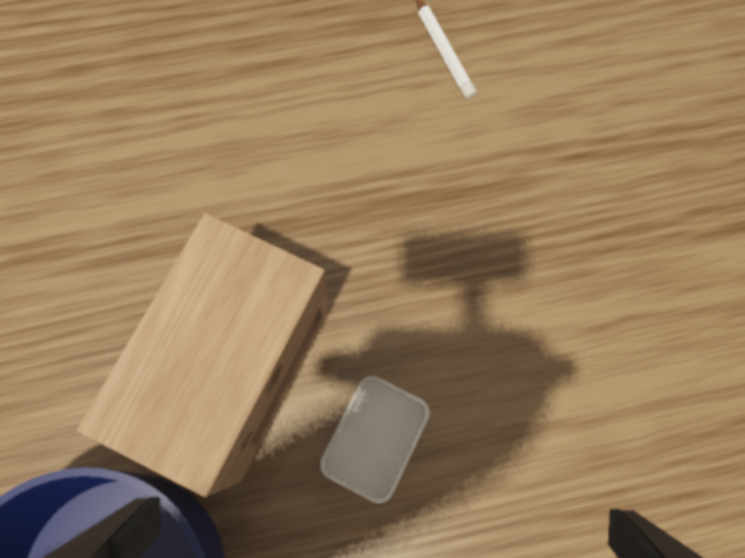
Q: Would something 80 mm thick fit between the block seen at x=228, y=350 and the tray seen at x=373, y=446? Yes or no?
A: no
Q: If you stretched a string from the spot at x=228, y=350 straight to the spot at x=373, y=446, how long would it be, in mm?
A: 127 mm
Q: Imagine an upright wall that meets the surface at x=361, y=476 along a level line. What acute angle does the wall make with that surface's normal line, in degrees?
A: 1 degree
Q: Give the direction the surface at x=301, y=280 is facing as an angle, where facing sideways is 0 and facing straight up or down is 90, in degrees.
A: 90 degrees
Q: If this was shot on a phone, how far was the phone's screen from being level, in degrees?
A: 16 degrees
